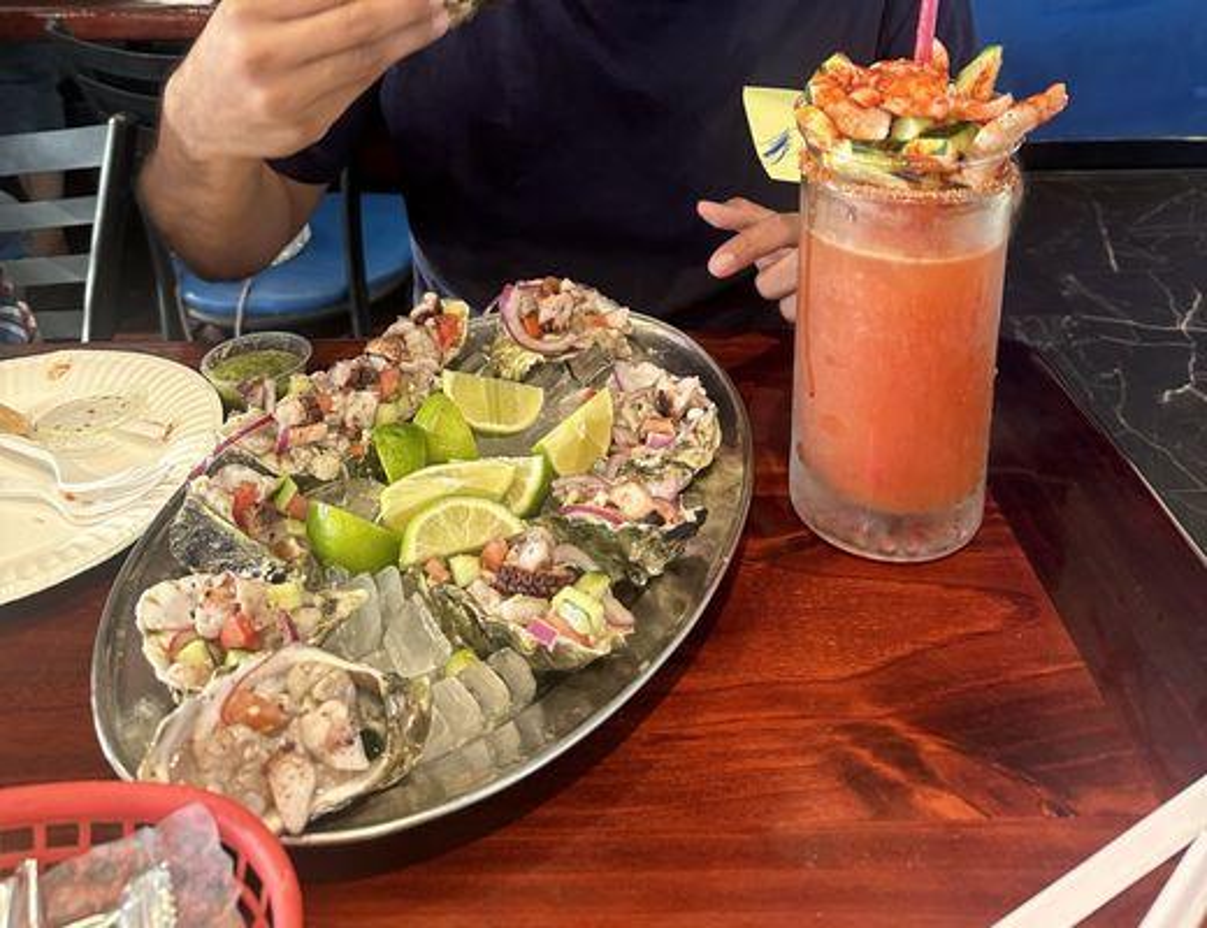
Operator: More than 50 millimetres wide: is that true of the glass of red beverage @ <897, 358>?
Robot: Yep
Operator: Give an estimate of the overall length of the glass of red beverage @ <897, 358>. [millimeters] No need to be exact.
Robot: 173
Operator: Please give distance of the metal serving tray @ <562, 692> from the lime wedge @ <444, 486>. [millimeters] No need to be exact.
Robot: 135
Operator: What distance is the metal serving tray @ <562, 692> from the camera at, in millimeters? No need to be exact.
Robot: 787
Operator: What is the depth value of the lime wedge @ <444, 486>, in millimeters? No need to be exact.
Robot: 874
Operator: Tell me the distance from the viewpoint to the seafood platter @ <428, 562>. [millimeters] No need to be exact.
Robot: 830
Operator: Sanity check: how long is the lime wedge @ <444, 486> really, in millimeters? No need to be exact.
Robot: 64
